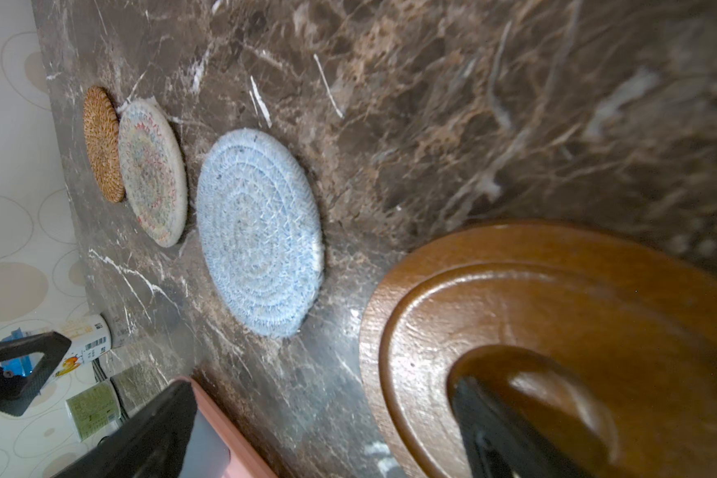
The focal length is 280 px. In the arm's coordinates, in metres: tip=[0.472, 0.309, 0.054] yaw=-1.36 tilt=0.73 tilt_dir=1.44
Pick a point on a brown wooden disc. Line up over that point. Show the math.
Brown wooden disc: pixel (100, 118)
Going straight down, the gripper lands at: (361, 356)
Gap right in the picture ≈ -0.297 m
Gap up in the picture ≈ 0.113 m
Picture right, in the arm's axes = (cos(yaw), sin(yaw)) = (cos(-1.36), sin(-1.36)) = (0.209, -0.978)
Picture up, in the arm's axes = (-sin(yaw), cos(yaw)) = (0.978, 0.209)
Move = gap right × picture right + gap up × picture up = -0.297 × (0.209, -0.978) + 0.113 × (0.978, 0.209) = (0.048, 0.314) m
New position = tip + move = (0.472, 0.309) + (0.048, 0.314) = (0.520, 0.623) m
Length of the move = √(0.048² + 0.314²) = 0.318 m
Lined up before moving (within 0.02 m)? 0.318 ≥ 0.02, so no
